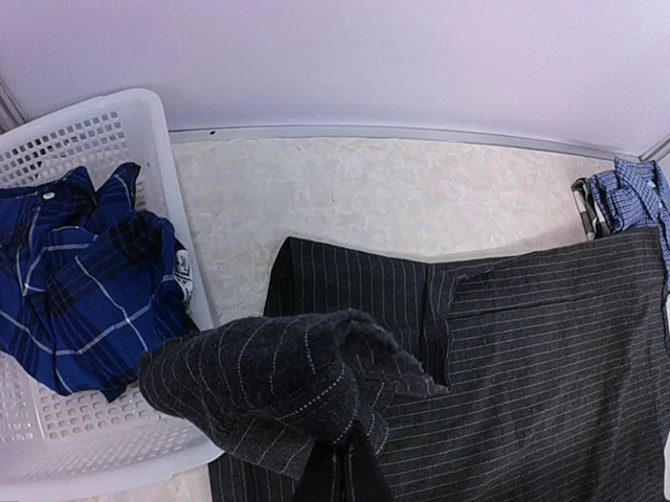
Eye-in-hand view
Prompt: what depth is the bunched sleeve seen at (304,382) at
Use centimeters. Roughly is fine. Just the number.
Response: 8

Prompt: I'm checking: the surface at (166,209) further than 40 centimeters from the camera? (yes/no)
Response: no

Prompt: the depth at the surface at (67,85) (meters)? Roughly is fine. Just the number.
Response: 0.31

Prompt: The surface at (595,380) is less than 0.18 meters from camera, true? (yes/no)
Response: no

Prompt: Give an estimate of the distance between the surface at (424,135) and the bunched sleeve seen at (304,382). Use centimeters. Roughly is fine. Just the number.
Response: 47

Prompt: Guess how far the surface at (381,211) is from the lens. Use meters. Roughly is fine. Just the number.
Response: 0.43

